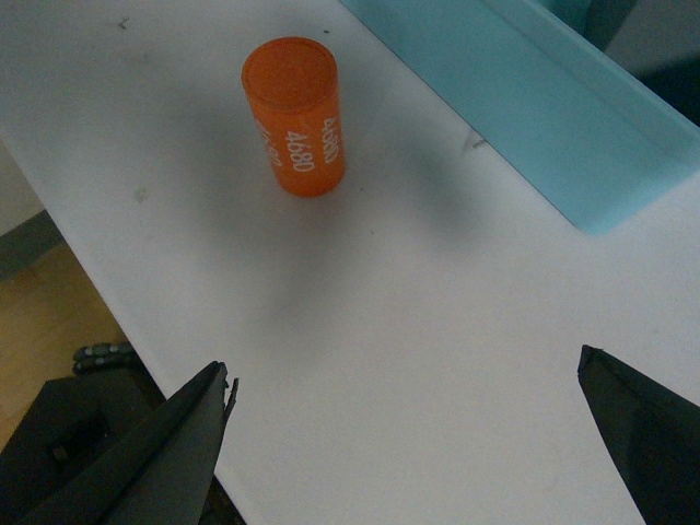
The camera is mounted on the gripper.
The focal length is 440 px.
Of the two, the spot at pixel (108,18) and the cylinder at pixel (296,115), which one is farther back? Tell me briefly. The farther one is the spot at pixel (108,18).
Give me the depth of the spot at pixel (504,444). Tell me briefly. Its depth is about 22.2 centimeters.
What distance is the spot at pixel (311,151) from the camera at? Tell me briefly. Roughly 22.8 centimeters from the viewpoint.
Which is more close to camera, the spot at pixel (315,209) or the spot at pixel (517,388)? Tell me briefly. The spot at pixel (517,388) sits closer.
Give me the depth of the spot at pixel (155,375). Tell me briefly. About 23.7 centimeters.
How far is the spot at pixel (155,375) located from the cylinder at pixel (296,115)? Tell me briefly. 15.7 centimeters or so.
